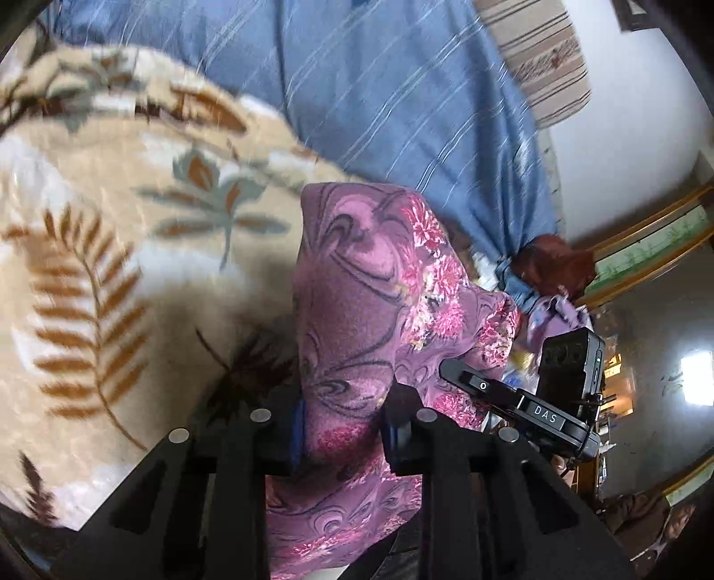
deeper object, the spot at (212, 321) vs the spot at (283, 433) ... spot at (212, 321)
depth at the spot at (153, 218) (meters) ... 0.189
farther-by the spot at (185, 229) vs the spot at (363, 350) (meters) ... 0.124
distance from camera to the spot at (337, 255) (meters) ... 0.089
